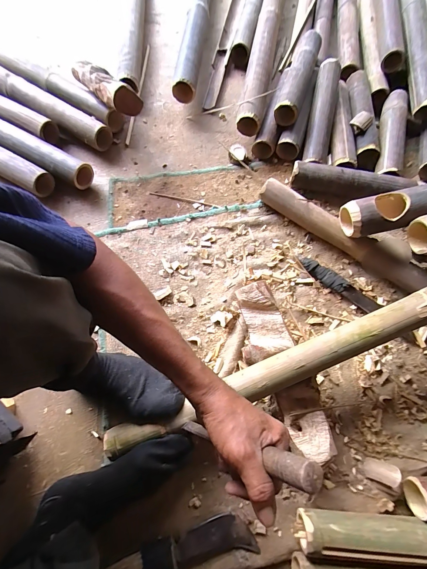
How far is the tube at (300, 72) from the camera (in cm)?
66.5
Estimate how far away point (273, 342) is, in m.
0.464
